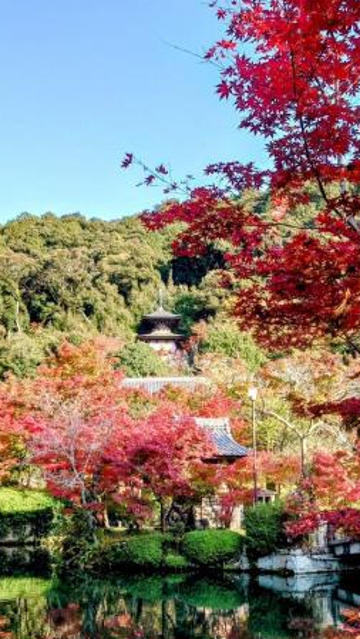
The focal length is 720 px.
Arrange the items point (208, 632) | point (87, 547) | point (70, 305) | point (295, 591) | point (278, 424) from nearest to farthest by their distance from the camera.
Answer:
1. point (208, 632)
2. point (295, 591)
3. point (87, 547)
4. point (278, 424)
5. point (70, 305)

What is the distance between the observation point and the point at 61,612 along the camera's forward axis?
12925 millimetres

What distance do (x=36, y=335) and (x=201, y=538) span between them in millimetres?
26022

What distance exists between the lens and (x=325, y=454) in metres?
18.7

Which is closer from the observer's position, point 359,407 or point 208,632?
point 359,407

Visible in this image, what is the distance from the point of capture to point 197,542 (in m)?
17.6

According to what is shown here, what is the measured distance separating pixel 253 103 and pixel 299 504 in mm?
13587

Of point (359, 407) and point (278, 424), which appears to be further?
point (278, 424)

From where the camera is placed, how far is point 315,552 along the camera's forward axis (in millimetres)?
17801

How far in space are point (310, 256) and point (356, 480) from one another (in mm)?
15873

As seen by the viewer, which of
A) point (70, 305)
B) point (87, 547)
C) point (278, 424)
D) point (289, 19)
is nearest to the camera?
point (289, 19)

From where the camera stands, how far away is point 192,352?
142ft

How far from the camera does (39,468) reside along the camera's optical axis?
24.6m

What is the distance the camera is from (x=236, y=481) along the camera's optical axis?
1984 centimetres

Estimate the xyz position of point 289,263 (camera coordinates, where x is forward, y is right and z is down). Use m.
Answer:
(4.15, 0.63, -0.31)

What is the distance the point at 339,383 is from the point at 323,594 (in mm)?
7218

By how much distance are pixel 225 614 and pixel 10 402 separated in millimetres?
13392

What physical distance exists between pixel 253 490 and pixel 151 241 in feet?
139

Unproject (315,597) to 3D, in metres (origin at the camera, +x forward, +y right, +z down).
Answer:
(14.72, 2.82, 5.78)

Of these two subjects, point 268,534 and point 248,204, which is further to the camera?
point 268,534

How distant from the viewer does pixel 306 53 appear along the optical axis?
4.14 m

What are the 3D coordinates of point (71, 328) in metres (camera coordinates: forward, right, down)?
(44.01, -6.65, 0.54)

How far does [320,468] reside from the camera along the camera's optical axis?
1840cm
